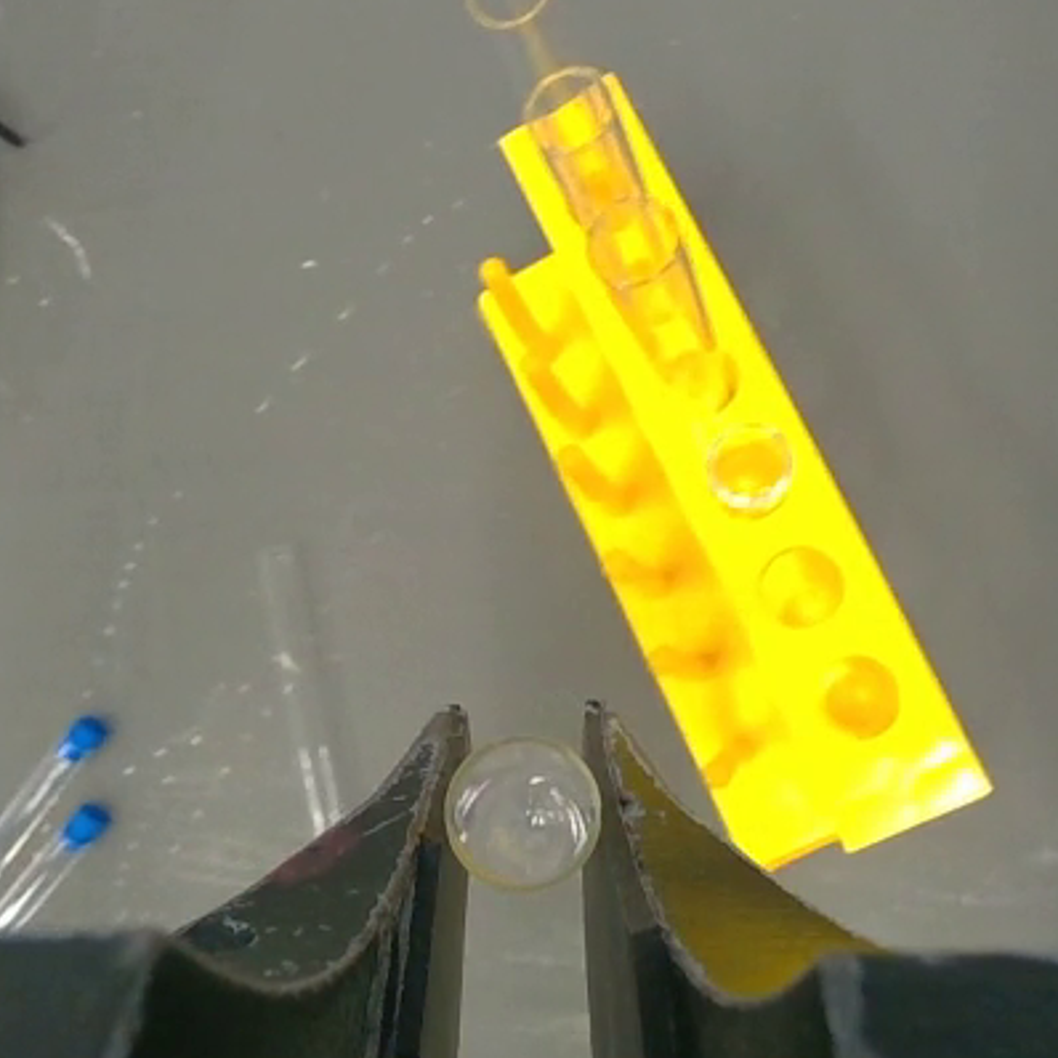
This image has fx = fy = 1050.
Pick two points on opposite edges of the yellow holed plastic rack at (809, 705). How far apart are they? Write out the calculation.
Physical size: about 22.6 cm
Edge pixels: (519, 128), (874, 839)
Apparent size = sqrt((874 - 519)^2 + (839 - 128)^2) = 795 px
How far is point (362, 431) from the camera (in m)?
0.413
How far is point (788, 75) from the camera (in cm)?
38.8
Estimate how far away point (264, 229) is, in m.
0.436
